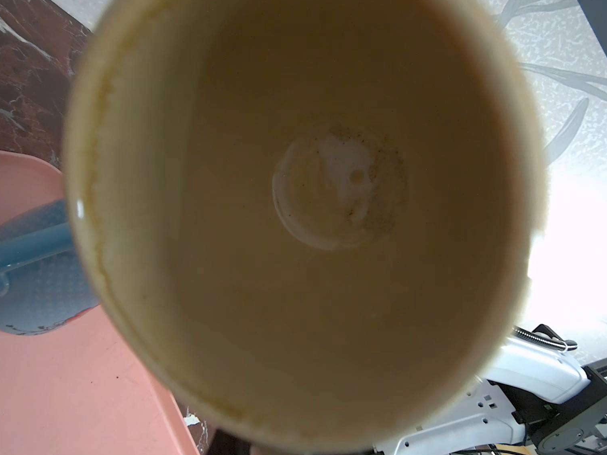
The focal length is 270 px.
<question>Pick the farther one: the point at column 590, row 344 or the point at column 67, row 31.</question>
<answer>The point at column 590, row 344.</answer>
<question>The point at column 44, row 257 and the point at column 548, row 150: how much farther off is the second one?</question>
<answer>519 mm.</answer>
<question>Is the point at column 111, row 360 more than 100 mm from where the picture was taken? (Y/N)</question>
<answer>Y.</answer>
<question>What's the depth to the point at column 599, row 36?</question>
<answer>643 mm.</answer>
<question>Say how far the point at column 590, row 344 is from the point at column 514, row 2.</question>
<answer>779 mm.</answer>
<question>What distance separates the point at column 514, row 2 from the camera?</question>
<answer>660 mm.</answer>
